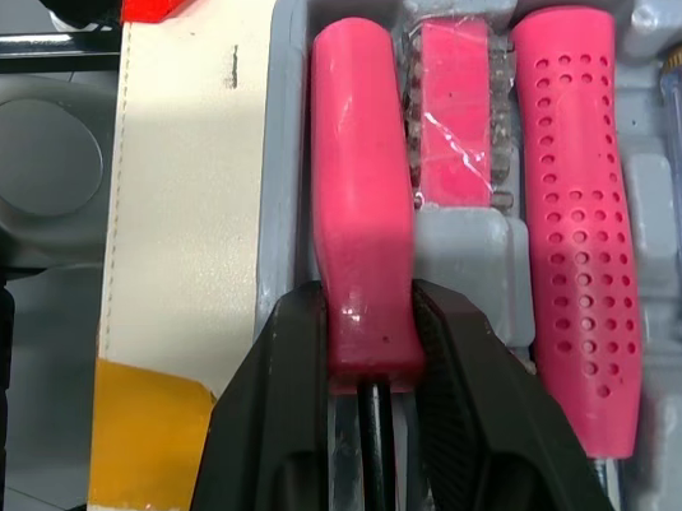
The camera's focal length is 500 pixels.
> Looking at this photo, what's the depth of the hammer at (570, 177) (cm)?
~10.5 centimeters
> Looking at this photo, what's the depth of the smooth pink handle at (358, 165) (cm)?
~10.0 centimeters
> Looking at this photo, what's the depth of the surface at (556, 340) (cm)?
~10.1 centimeters
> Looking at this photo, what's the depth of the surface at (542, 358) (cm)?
~10.3 centimeters
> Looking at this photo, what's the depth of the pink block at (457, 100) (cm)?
~11.0 centimeters
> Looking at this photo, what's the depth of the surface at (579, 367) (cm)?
~9.8 centimeters
